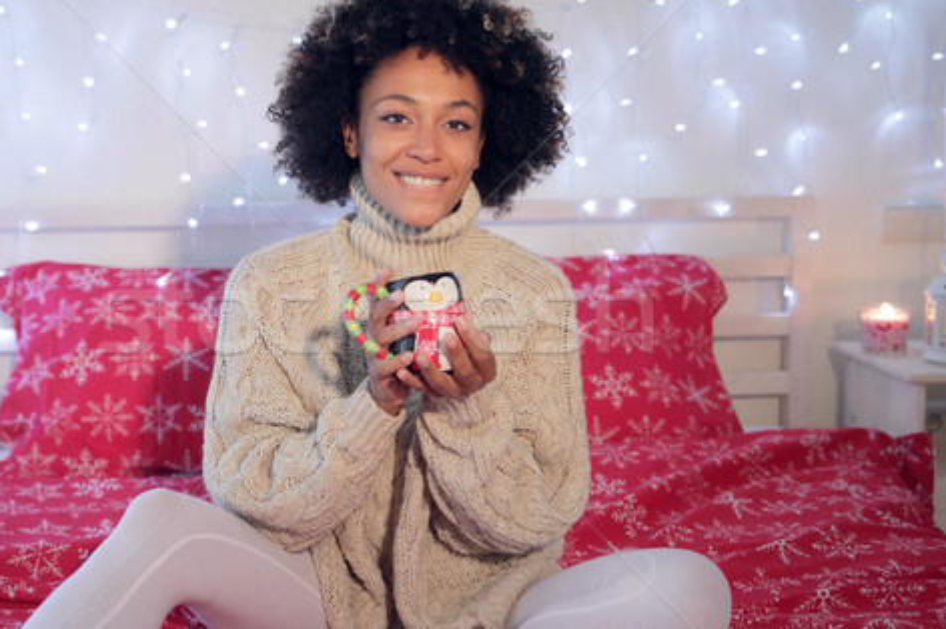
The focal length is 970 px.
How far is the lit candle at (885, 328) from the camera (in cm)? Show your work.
Edge pixels: (885, 302), (885, 354)
Actual size: about 11.4 cm
Apparent size = 354 - 302 = 52 px
Depth = focal length * actual size / apparent size = 970 * 11.4 / 52 = 212.7 cm
